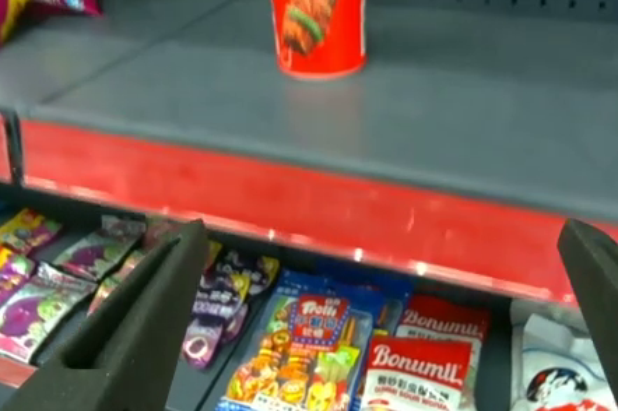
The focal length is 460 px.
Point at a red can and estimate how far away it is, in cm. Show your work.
Pixel: (320, 25)
Opposite edges: (276, 39), (364, 39)
Size in the image = 364 - 276 = 88 px
Actual size ≈ 5.9 cm
Distance = focal length · actual size / size in the image = 460 · 5.9 / 88 = 30.8 cm
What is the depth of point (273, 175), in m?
0.241
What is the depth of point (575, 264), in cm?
11.1
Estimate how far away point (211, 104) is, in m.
0.286
